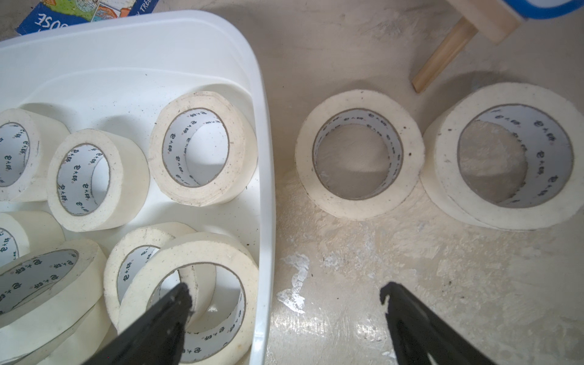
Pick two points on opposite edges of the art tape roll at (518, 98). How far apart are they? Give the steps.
Actual span: about 11.5 cm
Opposite edges: (502, 83), (502, 229)
Span in the image = 229 - 83 = 146 px
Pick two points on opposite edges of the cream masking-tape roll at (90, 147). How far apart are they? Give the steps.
Actual span: about 11.0 cm
Opposite edges: (98, 130), (98, 229)
Span in the image = 229 - 130 = 99 px
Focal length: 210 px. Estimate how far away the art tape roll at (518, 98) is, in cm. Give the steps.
Distance = focal length * actual span / span in the image = 210 * 11.5 / 146 = 16.5 cm
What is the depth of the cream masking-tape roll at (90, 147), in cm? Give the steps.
Distance = focal length * actual span / span in the image = 210 * 11.0 / 99 = 23.3 cm
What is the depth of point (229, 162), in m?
0.21
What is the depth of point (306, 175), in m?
0.20
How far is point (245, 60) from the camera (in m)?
0.16
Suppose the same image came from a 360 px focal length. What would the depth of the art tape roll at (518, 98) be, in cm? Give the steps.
Distance = focal length * actual span / span in the image = 360 * 11.5 / 146 = 28.4 cm
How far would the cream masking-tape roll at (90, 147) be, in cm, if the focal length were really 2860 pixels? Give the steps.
Distance = focal length * actual span / span in the image = 2860 * 11.0 / 99 = 317.8 cm
